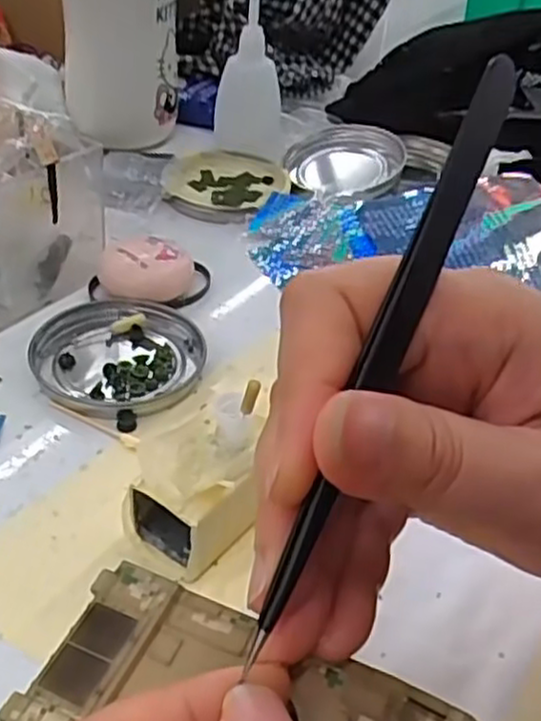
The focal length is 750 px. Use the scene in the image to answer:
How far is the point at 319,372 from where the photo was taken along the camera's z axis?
14.7 centimetres

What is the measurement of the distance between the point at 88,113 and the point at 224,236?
161 mm

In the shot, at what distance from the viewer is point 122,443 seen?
0.307 m

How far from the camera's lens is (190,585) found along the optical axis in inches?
10.09

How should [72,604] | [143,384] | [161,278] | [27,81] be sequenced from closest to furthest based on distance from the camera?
[72,604]
[143,384]
[161,278]
[27,81]

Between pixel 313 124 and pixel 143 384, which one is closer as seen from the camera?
pixel 143 384

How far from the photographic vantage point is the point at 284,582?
14.7 centimetres

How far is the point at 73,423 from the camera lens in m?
0.314

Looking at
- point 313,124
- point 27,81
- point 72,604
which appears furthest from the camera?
point 313,124

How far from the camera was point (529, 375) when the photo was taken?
16.0 cm

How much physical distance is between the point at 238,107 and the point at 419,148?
13.3cm

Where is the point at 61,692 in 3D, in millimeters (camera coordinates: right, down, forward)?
(-45, 71, 152)

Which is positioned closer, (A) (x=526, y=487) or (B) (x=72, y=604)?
(A) (x=526, y=487)

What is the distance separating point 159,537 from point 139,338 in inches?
4.92

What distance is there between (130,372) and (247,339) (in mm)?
71

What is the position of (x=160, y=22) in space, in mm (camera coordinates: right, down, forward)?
(-71, -212, 498)

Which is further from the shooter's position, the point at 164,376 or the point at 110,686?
the point at 164,376

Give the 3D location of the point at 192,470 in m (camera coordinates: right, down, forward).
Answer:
(-0.027, 0.038, 0.256)

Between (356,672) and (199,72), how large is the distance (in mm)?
535

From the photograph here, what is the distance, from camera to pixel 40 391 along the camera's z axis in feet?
1.074

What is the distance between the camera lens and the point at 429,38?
2.034 ft

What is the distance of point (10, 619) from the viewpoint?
0.239 m

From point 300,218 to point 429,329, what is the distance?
304 mm
